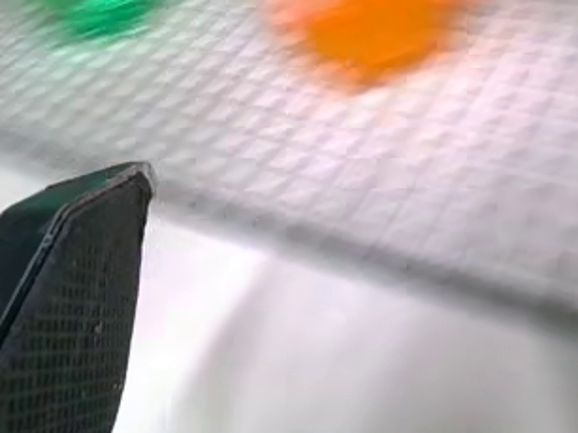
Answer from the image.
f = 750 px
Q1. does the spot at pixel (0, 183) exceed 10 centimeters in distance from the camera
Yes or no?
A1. Yes

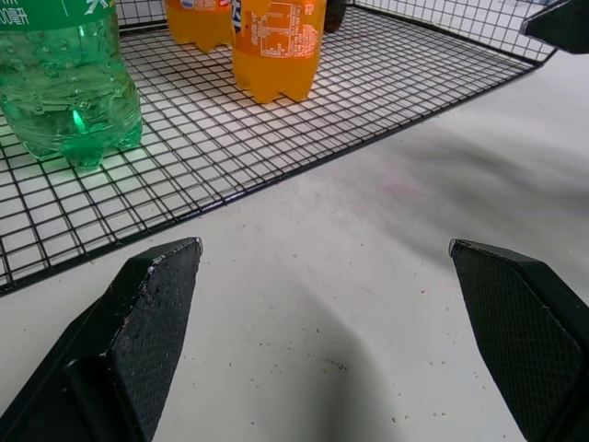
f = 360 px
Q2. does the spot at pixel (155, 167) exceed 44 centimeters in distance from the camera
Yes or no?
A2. No

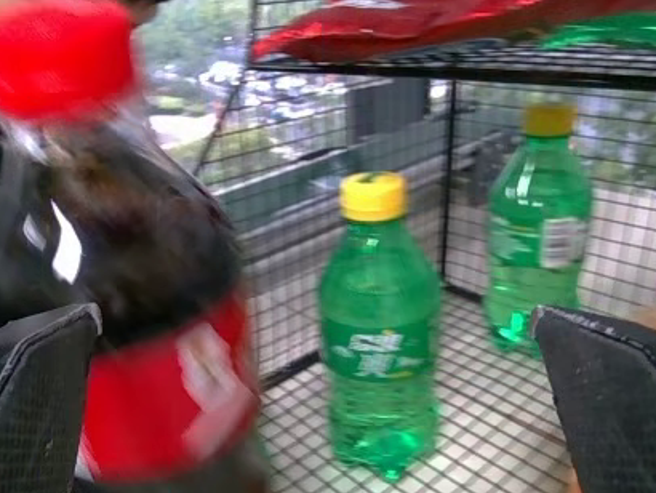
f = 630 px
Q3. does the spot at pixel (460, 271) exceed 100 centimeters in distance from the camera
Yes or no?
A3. No

